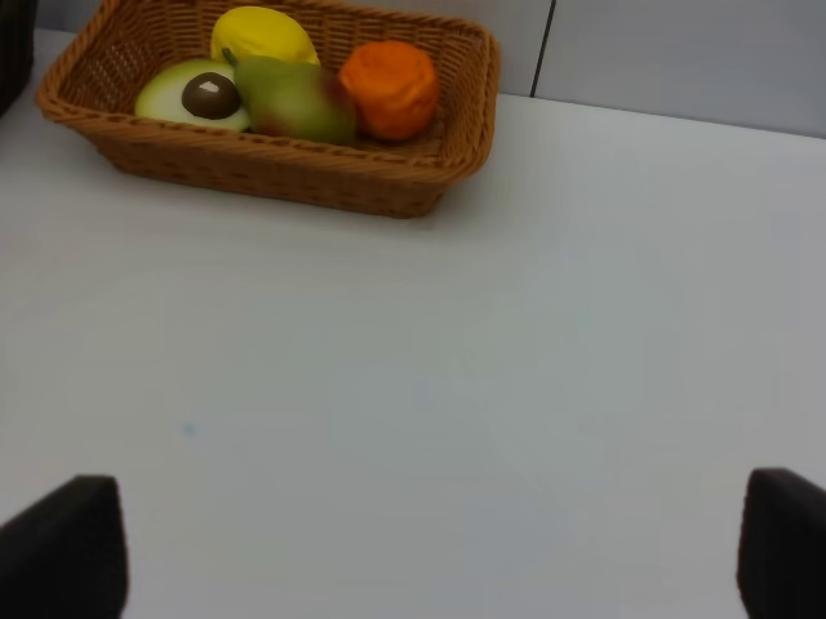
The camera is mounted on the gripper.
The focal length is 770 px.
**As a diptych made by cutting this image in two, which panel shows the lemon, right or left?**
left

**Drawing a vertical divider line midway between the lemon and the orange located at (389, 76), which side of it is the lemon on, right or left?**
left

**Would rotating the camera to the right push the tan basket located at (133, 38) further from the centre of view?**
yes

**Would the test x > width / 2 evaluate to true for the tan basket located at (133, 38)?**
no

